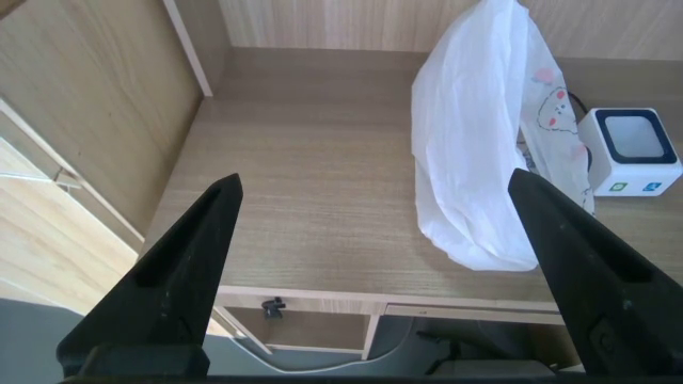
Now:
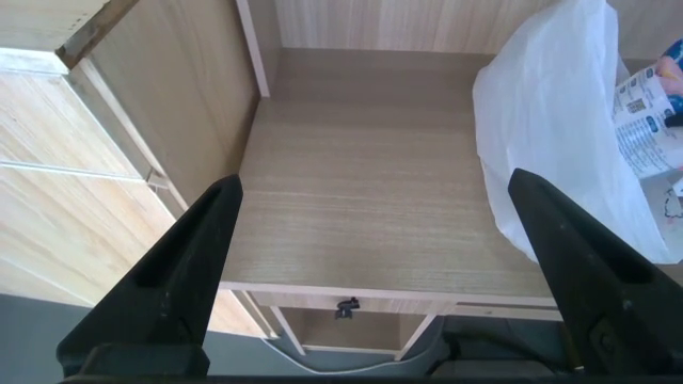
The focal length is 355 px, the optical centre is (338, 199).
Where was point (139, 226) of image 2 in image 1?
[66, 225]
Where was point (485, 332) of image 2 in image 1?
[453, 331]
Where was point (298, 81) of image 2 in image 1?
[243, 81]
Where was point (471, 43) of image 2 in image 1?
[419, 42]
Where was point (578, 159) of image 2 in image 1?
[485, 158]
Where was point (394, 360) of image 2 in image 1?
[361, 359]
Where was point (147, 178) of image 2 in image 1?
[55, 178]
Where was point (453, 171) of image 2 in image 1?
[386, 170]
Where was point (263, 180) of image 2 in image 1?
[195, 180]
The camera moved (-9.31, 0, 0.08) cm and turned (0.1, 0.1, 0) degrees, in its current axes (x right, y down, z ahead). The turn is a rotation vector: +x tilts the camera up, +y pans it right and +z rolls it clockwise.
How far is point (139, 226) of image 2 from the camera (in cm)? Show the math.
In image 1: (66, 225)
Lens distortion: small
Without the rotation = (66, 225) rotated by (-0.1, -0.1, 0) degrees = (65, 226)
Parallax in x = 65 - 139 = -74 px
Pixels from centre = 65 - 338 = -273 px
Depth = (focal length · move right - pixels from centre · move ahead) / parallax = (355 · (-9.31) - (-273) · 0.08) / (-74) = (-3305.05 - (-21.84)) / (-74) = -3283.21 / (-74) = 44.4 cm
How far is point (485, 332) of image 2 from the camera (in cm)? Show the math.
In image 1: (453, 331)
Lens distortion: small
Without the rotation = (453, 331) rotated by (-0.1, -0.1, 0) degrees = (452, 332)
Parallax in x = 452 - 485 = -33 px
Pixels from centre = 452 - 338 = 114 px
Depth = (focal length · move right - pixels from centre · move ahead) / parallax = (355 · (-9.31) - 114 · 0.08) / (-33) = (-3305.05 - 9.12) / (-33) = -3314.17 / (-33) = 100.4 cm
